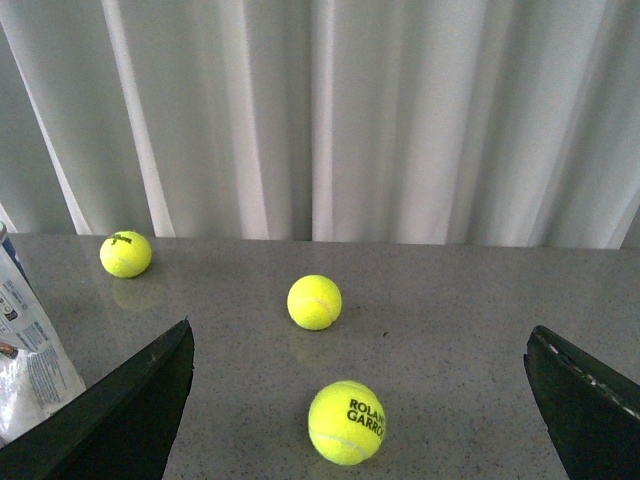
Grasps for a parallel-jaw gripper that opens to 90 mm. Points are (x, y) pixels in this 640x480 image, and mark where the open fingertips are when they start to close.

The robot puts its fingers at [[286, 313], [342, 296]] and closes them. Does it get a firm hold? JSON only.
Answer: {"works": true}

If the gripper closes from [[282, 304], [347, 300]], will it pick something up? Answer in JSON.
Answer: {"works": true}

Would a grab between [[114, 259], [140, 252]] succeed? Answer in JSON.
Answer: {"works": false, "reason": "too_narrow"}

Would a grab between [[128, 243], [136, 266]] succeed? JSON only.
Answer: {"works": true}

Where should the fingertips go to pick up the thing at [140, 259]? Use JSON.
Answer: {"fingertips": [[96, 264], [157, 247]]}

